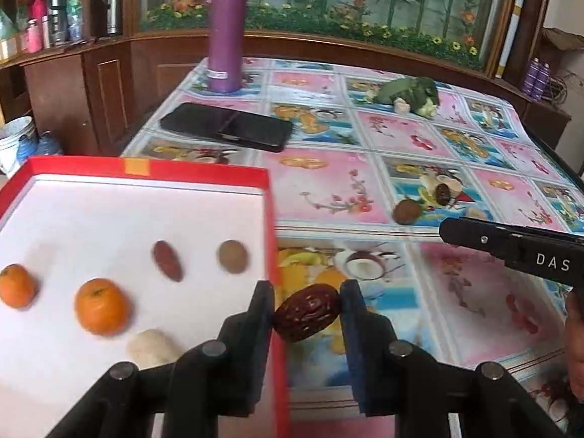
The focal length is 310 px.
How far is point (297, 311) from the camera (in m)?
0.111
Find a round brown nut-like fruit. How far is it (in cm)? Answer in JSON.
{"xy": [232, 256], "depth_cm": 20.7}
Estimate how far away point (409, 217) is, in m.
0.281
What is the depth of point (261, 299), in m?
0.107
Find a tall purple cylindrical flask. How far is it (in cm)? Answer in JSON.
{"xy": [227, 32], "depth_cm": 43.7}
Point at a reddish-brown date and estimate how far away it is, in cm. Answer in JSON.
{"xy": [168, 261], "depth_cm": 19.4}
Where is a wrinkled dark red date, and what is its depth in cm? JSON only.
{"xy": [308, 312], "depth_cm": 11.0}
